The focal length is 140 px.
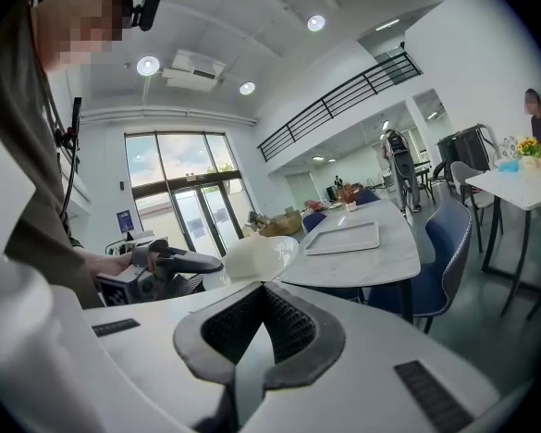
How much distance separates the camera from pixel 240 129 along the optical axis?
5.004 m

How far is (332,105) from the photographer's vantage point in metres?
3.342

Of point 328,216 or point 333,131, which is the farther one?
point 333,131

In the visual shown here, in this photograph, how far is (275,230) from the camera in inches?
170.78

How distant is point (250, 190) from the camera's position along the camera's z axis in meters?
4.861

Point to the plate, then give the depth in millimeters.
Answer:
[286,252], 192 millimeters

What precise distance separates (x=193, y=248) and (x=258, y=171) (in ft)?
11.673

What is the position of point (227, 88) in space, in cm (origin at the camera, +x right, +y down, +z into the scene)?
(-142.8, -444.8, 369.2)

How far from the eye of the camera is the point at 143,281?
13.4 cm

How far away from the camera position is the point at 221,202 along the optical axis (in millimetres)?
4222

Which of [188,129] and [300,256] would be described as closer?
[300,256]

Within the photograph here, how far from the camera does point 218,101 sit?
409.3 cm

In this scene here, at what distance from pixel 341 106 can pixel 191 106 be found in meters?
4.551

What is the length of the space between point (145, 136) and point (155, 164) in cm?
99.5

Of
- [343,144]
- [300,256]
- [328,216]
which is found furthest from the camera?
[343,144]

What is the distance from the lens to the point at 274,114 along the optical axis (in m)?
4.615

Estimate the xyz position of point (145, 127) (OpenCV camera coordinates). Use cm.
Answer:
(-342.5, -247.4, 263.3)

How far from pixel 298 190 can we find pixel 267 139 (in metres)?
2.874
